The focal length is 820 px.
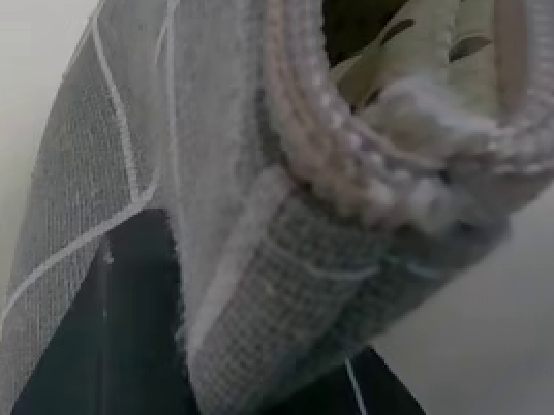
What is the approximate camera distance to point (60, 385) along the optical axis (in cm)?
6.1

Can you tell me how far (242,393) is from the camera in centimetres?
6.2

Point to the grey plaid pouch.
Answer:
(296, 102)

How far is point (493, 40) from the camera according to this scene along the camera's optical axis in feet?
0.247

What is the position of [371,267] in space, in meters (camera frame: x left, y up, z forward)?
(-0.006, -0.004, 0.057)

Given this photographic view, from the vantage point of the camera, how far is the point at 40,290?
11.6cm

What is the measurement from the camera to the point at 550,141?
0.204ft

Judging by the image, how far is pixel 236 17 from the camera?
0.240 ft

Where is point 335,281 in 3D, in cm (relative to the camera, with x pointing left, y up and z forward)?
(-0.4, -0.5, 5.7)

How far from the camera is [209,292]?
61mm

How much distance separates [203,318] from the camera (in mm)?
61
